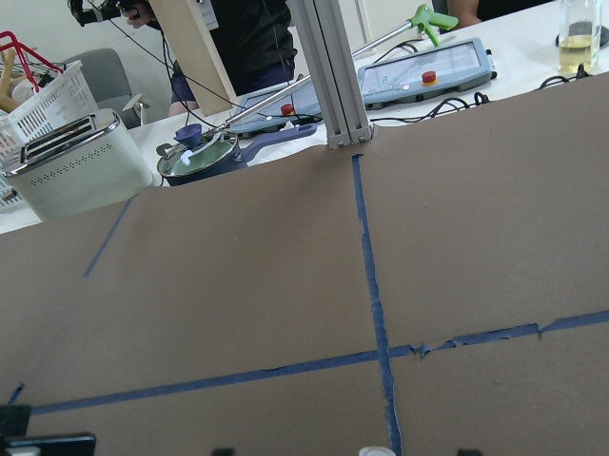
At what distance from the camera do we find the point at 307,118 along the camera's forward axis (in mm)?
1001

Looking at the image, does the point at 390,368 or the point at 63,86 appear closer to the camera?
the point at 390,368

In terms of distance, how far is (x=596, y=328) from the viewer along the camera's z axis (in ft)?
1.102

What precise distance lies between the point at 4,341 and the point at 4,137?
0.700 m

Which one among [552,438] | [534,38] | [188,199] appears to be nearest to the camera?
[552,438]

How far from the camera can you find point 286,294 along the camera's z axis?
1.535 feet

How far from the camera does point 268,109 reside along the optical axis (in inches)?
42.92

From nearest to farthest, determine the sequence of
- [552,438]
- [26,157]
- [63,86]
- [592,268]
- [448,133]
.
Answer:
[552,438] < [592,268] < [448,133] < [26,157] < [63,86]

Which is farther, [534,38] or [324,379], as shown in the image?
[534,38]

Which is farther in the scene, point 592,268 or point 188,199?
point 188,199

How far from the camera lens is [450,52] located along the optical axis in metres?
1.040

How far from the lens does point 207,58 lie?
1.193 m

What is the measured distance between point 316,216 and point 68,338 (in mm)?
334

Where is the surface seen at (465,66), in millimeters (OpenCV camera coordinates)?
(348, -349, 955)

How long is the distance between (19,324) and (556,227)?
0.651m

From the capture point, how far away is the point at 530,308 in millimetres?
367

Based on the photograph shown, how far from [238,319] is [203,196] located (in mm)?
297

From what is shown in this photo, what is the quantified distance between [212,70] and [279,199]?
0.741 meters

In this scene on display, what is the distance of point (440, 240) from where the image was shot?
461mm

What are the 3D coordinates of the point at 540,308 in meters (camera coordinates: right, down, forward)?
(0.195, 0.068, 0.364)

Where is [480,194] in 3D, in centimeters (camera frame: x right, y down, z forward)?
(19.8, -3.7, 49.9)

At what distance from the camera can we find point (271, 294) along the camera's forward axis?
47.6 centimetres

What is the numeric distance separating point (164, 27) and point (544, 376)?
118.0 centimetres
